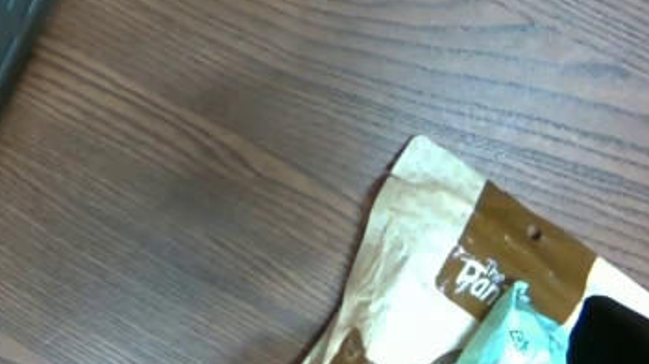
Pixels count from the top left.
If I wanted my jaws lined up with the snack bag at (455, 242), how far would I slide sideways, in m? 0.095 metres to the right to line up with the snack bag at (455, 242).
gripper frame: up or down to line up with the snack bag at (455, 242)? In the gripper frame, the vertical direction toward the snack bag at (455, 242) is down.
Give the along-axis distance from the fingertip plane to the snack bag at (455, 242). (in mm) Still 178 millimetres.
